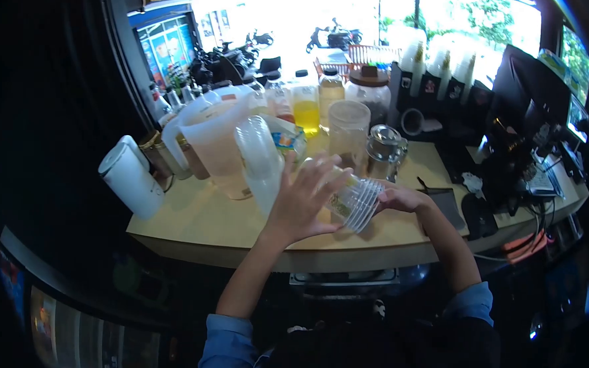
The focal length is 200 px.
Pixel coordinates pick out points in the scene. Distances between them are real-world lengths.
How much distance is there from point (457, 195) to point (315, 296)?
3.402 ft

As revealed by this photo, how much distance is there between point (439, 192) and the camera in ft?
1.506

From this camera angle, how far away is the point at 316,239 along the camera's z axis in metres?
0.451

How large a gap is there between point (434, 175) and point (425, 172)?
1.34 inches

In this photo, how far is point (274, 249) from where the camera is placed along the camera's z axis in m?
0.299

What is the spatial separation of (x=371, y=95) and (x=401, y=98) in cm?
12.6

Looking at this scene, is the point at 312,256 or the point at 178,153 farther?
the point at 312,256

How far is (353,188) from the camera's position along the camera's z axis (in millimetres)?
298

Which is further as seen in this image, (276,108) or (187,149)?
(276,108)

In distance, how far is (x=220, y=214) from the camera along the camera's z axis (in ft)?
1.650

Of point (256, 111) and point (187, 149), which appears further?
point (256, 111)

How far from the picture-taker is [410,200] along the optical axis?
0.290 metres

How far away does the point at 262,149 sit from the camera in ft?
1.205

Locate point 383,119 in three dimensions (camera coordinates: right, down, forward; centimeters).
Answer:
(28.4, -20.9, 59.1)

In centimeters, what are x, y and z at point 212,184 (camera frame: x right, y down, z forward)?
(-25.5, 0.2, 59.8)

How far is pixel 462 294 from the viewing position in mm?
215

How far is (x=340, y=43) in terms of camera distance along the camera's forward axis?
540.3 centimetres

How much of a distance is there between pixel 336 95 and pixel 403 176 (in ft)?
1.021

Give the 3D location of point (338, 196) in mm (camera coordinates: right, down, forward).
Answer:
(66, 19, 303)

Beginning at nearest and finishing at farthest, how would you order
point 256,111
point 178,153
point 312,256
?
point 178,153 < point 312,256 < point 256,111

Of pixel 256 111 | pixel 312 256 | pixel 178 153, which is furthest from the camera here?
pixel 256 111

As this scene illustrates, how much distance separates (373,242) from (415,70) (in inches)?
20.34

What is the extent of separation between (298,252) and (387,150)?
0.335 meters
